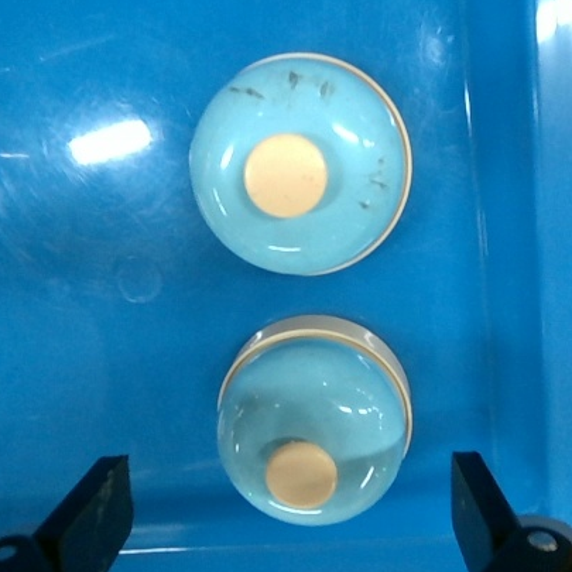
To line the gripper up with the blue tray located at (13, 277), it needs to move 10 centimeters left.
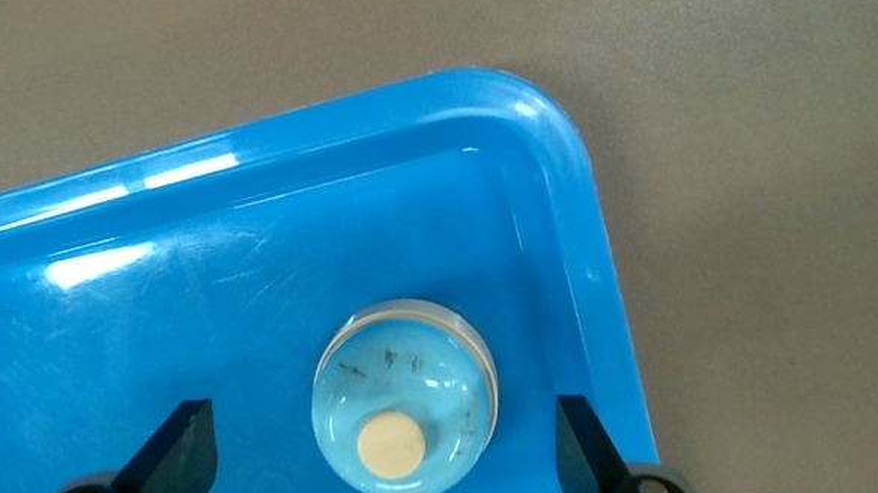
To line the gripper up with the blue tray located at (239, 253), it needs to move 6 centimeters left.
